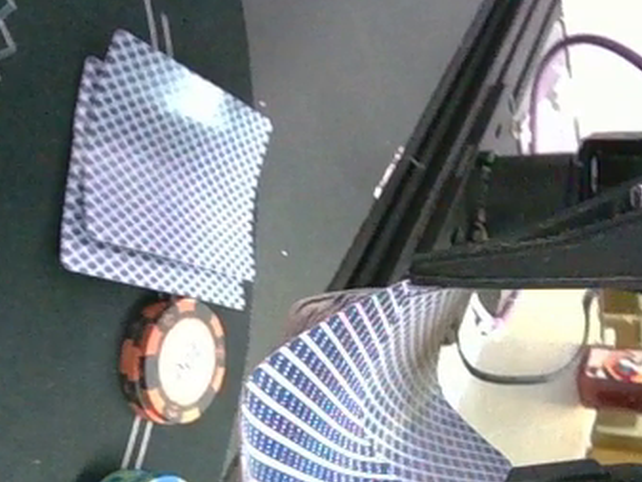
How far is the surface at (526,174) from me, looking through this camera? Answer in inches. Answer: 18.3
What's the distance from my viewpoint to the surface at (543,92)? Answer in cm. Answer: 63.0
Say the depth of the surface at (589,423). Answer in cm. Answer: 87.3
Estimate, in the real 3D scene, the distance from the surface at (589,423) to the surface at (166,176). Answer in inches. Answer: 30.1
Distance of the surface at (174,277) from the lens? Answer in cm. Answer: 23.6
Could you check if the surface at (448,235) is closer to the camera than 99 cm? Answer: Yes.
